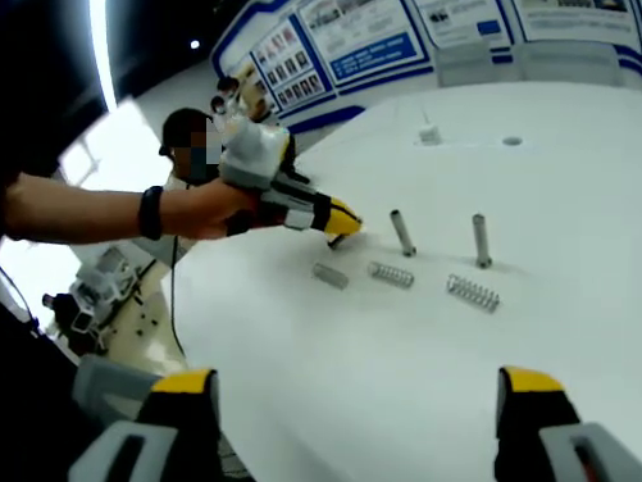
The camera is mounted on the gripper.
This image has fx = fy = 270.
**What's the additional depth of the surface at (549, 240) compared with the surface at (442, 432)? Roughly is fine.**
by 6 cm

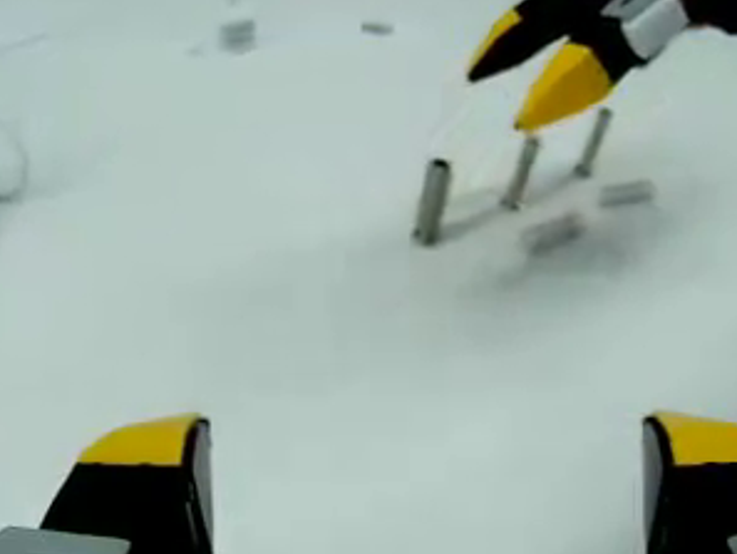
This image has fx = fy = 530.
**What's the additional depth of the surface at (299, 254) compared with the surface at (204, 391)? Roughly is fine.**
by 7 cm

